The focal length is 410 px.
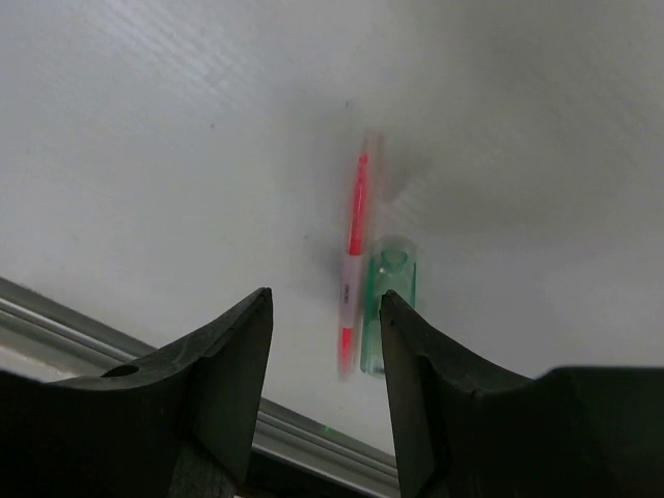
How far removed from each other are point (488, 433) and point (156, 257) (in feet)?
0.61

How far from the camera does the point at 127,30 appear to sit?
0.13m

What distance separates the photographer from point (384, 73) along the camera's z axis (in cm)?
13.2

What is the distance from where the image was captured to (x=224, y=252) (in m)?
0.19

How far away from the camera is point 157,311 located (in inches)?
8.87

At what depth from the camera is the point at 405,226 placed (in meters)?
0.17

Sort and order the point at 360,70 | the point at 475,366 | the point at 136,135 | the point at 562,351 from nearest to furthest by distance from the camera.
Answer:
the point at 475,366, the point at 360,70, the point at 136,135, the point at 562,351

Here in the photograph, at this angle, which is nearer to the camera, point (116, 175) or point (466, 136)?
point (466, 136)

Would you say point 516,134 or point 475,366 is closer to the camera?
point 475,366

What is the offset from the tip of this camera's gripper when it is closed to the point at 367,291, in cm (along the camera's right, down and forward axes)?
(1.8, 0.2, 4.0)

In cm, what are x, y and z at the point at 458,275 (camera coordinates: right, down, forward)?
(5.3, 1.3, 18.3)

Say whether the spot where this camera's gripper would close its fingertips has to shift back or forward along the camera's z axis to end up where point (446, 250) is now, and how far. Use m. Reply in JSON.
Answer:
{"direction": "forward", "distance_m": 0.026}

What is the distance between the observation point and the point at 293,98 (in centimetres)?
14.0

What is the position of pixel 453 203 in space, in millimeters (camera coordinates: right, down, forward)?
(44, -17, 160)

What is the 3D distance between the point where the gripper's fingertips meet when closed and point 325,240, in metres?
0.04

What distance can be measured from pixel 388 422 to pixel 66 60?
0.26 m

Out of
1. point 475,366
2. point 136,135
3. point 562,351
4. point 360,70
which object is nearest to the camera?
point 475,366

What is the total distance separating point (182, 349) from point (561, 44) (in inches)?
5.31

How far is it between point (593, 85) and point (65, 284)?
0.26 meters

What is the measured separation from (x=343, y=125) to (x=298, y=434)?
249 millimetres

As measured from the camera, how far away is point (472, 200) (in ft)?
0.52

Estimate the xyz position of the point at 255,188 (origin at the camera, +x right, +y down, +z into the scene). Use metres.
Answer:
(-0.035, -0.024, 0.166)

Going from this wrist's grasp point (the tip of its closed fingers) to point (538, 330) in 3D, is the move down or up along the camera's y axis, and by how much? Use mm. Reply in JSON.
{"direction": "down", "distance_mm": 23}

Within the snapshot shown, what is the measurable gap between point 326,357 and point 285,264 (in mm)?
73

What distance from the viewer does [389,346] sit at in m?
0.12

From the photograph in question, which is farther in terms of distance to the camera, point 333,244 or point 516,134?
point 333,244

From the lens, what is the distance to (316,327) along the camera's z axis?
21.8cm
